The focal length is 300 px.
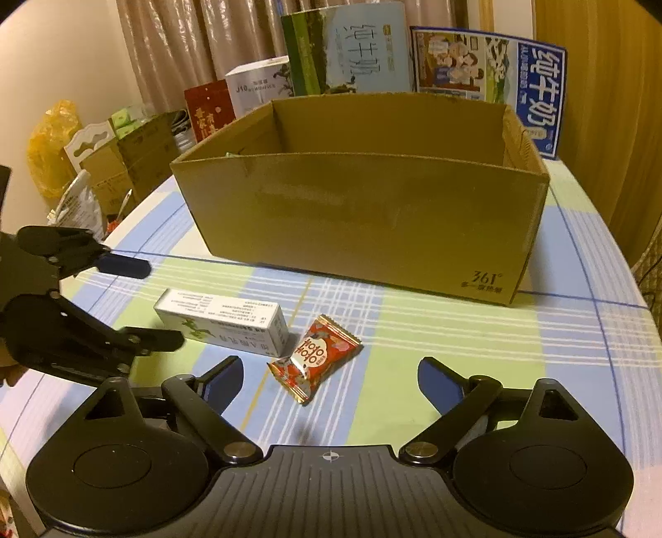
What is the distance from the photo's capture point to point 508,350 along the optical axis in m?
0.218

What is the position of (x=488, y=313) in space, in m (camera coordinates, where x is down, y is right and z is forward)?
(0.024, 0.140, 0.247)

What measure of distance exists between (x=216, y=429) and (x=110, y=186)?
1.324 meters

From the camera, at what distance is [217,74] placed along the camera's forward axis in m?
1.244

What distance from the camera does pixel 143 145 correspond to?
1.013 metres

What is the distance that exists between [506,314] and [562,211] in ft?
0.743

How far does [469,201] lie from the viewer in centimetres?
19.2

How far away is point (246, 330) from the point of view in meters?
0.233

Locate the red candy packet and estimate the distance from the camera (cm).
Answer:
(317, 356), 22.6 cm

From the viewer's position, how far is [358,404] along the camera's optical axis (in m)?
0.210

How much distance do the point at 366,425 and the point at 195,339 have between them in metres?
0.174

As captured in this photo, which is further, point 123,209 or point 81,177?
point 123,209

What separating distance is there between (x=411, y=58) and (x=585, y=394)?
1.673 feet

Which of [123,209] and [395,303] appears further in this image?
[123,209]

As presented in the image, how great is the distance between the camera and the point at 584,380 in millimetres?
180

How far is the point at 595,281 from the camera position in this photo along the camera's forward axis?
24.3cm

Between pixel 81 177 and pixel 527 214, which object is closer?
pixel 527 214

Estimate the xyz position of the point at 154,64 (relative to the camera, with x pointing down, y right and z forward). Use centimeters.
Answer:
(-132.6, -104.5, 126.9)
